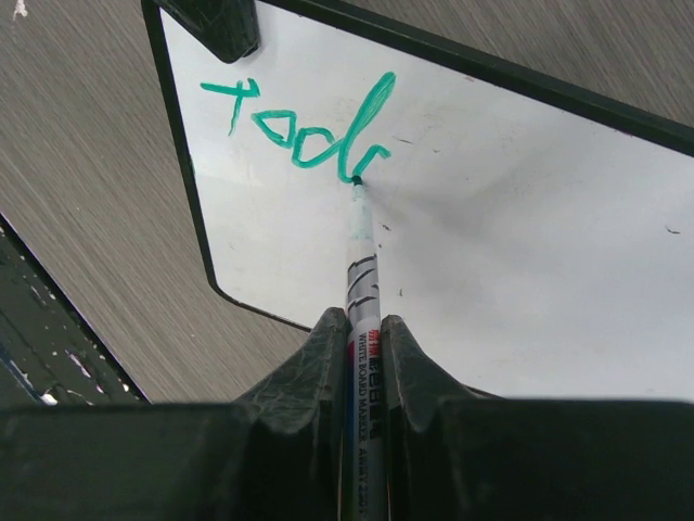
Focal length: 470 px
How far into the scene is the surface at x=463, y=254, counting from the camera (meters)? The camera is separated from the surface at x=463, y=254 by 0.191m.
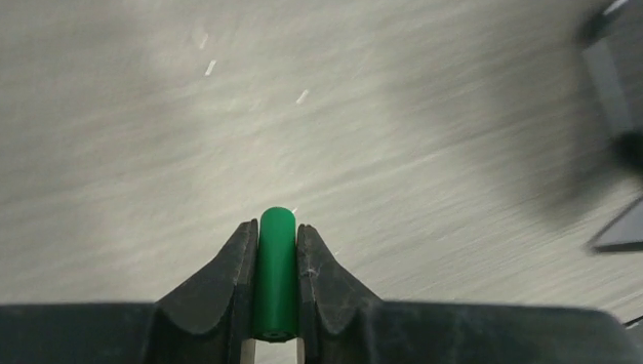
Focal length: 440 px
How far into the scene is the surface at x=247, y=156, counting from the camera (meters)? The camera is separated from the surface at x=247, y=156 by 0.261m.
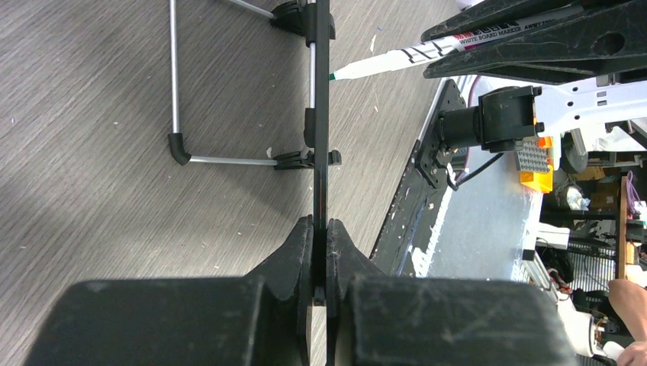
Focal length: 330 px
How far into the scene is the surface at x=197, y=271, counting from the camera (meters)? The camera is separated from the surface at x=197, y=271 by 0.271m.
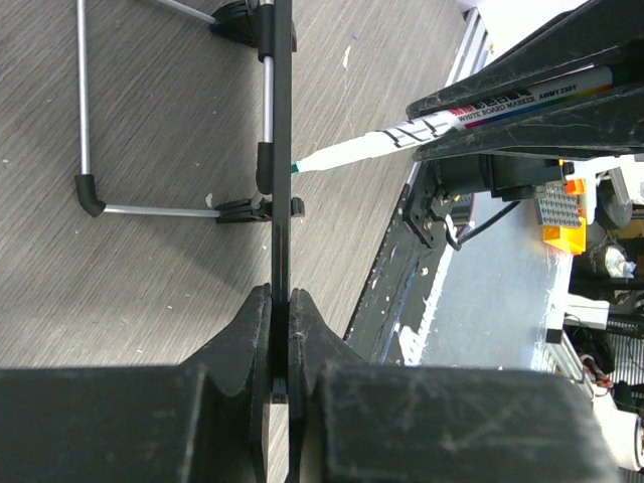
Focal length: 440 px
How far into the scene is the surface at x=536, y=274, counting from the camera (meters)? The camera is separated from the surface at x=536, y=274 by 0.835m.
